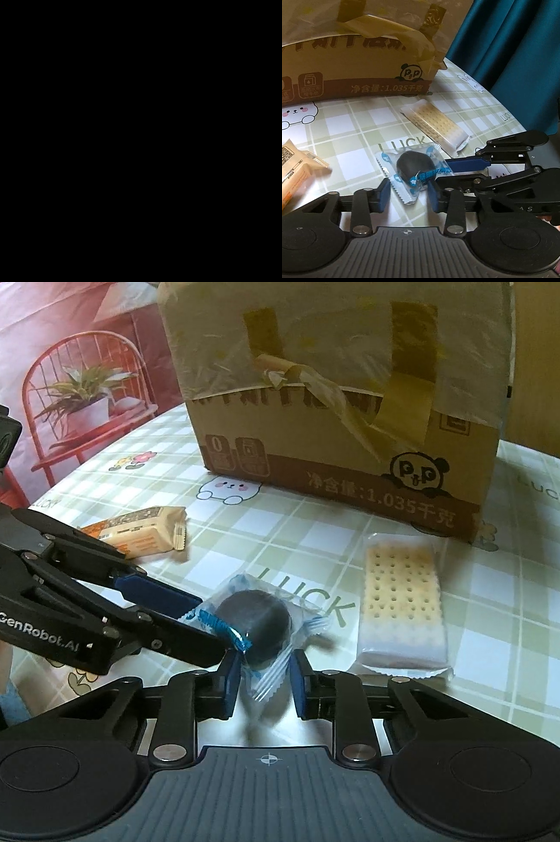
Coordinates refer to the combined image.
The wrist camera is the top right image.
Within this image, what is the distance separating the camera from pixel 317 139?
0.141 metres

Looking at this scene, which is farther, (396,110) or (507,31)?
(507,31)

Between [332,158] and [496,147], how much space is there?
18.4cm

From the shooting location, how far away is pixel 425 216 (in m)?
0.138

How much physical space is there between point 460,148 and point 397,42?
15.6 centimetres

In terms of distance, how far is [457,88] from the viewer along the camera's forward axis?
1.190 feet

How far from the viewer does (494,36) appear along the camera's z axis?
1.608ft

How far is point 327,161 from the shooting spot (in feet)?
0.435

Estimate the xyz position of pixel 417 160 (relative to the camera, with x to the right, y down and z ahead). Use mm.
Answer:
(-4, 21, 155)

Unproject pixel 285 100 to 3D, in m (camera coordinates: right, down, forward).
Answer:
(-0.161, -0.049, 0.136)

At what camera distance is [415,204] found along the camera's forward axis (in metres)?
0.142

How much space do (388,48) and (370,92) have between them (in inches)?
2.66

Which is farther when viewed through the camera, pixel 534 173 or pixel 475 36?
pixel 475 36

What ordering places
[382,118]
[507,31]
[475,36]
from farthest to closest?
[475,36] > [507,31] > [382,118]

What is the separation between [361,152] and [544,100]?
0.571 m

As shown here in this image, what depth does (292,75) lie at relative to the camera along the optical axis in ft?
0.397

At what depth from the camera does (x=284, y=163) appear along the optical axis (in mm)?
89
